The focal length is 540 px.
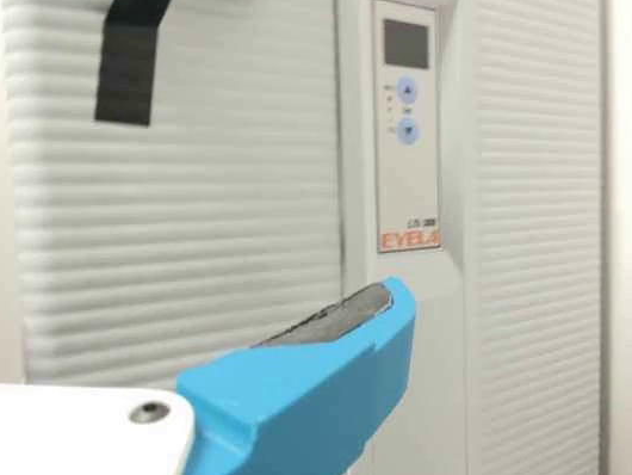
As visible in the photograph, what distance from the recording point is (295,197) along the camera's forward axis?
0.209 meters

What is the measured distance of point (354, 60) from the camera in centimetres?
21.6

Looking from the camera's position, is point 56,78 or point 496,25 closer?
point 56,78

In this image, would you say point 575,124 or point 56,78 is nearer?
point 56,78

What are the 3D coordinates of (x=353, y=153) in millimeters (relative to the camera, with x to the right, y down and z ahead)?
(15, -34, 219)

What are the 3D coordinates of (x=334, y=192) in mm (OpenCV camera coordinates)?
(7, -18, 216)

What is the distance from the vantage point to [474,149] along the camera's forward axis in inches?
9.50

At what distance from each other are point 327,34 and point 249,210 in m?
0.077

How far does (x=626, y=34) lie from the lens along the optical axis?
0.895 feet

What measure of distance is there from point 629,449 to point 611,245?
112 millimetres

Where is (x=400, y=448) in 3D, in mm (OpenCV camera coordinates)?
(36, 91, 236)

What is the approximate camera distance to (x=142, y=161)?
0.602 feet

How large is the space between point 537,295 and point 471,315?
1.65 inches

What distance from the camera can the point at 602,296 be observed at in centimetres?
29.5

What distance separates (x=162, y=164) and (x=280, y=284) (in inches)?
2.47

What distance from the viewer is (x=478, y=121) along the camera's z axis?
0.795ft

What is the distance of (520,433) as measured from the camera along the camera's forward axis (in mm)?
266

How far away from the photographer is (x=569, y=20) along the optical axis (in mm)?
262

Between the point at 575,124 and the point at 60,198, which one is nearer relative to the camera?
the point at 60,198

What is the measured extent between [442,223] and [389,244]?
0.029 meters

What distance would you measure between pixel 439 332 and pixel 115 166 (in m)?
0.151
